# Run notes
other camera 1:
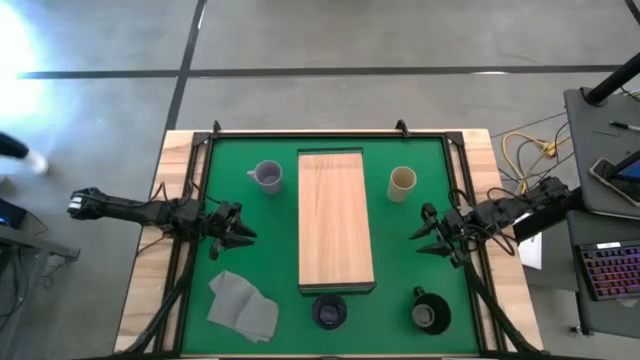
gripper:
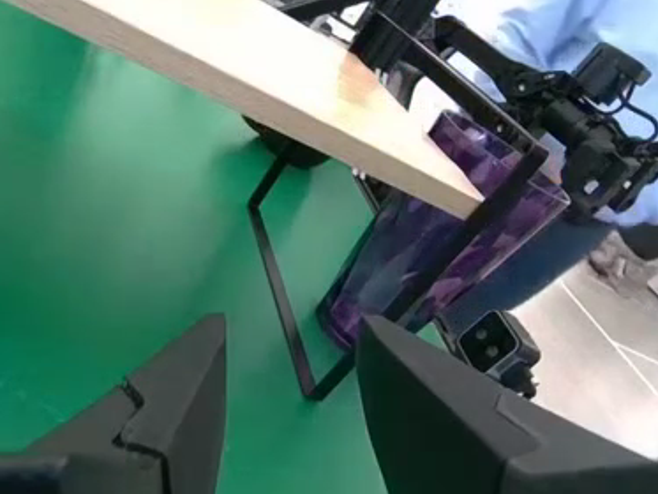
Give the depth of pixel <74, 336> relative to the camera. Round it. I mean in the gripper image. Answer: That's 10 inches.
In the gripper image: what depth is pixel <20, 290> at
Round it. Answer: About 10 inches from the camera.
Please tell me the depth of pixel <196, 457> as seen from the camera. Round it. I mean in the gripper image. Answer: 3 inches.
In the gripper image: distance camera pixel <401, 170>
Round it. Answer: The depth is 11 inches.
